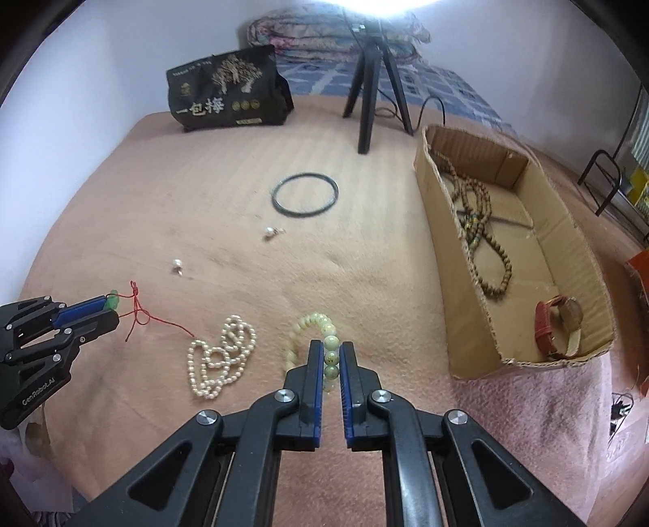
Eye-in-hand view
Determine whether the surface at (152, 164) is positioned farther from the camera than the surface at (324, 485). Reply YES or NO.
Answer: YES.
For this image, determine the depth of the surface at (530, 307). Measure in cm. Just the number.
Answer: 17.4
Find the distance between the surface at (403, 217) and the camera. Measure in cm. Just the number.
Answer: 23.5
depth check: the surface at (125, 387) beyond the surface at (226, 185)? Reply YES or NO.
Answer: NO.
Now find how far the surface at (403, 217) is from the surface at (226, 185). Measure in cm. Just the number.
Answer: 20.7
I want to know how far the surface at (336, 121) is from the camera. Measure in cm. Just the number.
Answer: 35.8
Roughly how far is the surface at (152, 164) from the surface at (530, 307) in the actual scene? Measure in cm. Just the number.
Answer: 55.6
